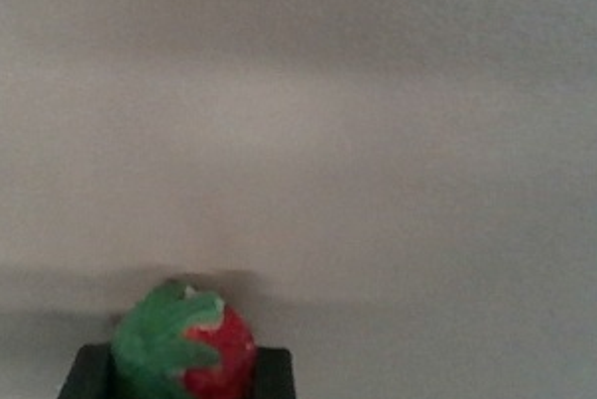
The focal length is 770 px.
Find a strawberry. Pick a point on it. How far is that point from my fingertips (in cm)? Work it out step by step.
Where the fingertips would meet: pixel (188, 394), depth: about 16.4 cm
Strawberry: pixel (183, 350), depth: about 14.2 cm
Ahead = object depth - fingertip depth = 14.2 - 16.4 = -2.2 cm
Right of the fingertips: about 0.1 cm
Down from the fingertips: about -1.6 cm
Straight-line distance = sqrt(ahead^2 + right^2 + down^2) = sqrt((-2.2)^2 + 0.1^2 + (-1.6)^2) = 2.7 cm
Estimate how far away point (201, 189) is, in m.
0.15
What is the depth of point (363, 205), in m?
0.15
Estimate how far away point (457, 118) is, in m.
0.15
